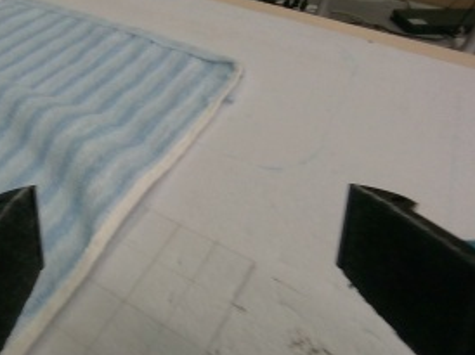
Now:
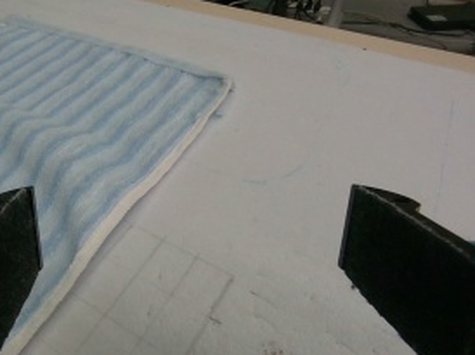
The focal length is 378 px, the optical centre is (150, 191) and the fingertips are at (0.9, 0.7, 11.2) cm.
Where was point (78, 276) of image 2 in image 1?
[95, 260]
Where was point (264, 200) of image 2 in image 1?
[281, 186]
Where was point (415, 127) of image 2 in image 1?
[424, 120]
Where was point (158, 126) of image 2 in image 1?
[170, 109]
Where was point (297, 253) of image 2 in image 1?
[317, 240]
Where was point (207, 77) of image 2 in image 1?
[216, 61]
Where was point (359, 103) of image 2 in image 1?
[368, 94]
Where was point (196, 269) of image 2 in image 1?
[216, 255]
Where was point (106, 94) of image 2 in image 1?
[113, 75]
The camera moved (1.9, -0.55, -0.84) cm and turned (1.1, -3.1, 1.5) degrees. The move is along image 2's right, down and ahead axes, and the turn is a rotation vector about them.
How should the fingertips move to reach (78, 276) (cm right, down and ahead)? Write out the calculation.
In image 1: (95, 260)
Lens distortion: small
With the camera's turn undone = (95, 260) rotated by (-1.1, 3.1, -1.5) degrees = (117, 268)
Shift in x = 117 - 78 = 39 px
Pixels from centre = 117 - 150 = -33 px
Depth = (focal length * move right - pixels from centre * move ahead) / shift = (378 * 1.9 - (-33) * (-0.84)) / 39 = (718.2 - 27.72) / 39 = 690.48 / 39 = 17.7 cm
Right of the camera = (x - centre x) * depth / focal length = (78 - 150) * 17.7 / 378 = -3.4 cm
Down from the camera = (y - centre y) * depth / focal length = (276 - 191) * 17.7 / 378 = 4.0 cm
Offset = (right, down, depth) - fingertips = (-3.4, 4.0, 17.7) - (0.9, 0.7, 11.2) = (-4.3, 3.3, 6.5) cm
Would the fingertips close on that exact spot? no
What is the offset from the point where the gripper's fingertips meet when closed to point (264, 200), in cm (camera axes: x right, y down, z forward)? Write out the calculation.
In image 1: (281, 186)
Lens distortion: small
With the camera's turn undone = (281, 186) rotated by (-1.1, 3.1, -1.5) degrees = (304, 189)
Shift in x = 304 - 264 = 40 px
Pixels from centre = 304 - 150 = 154 px
Depth = (focal length * move right - pixels from centre * move ahead) / shift = (378 * 1.9 - 154 * (-0.84)) / 40 = (718.2 - (-129.36)) / 40 = 847.56 / 40 = 21.2 cm
Right of the camera = (x - centre x) * depth / focal length = (264 - 150) * 21.2 / 378 = 6.4 cm
Down from the camera = (y - centre y) * depth / focal length = (200 - 191) * 21.2 / 378 = 0.5 cm
Offset = (right, down, depth) - fingertips = (6.4, 0.5, 21.2) - (0.9, 0.7, 11.2) = (5.5, -0.2, 10.0) cm
Would the fingertips close on that exact spot? no
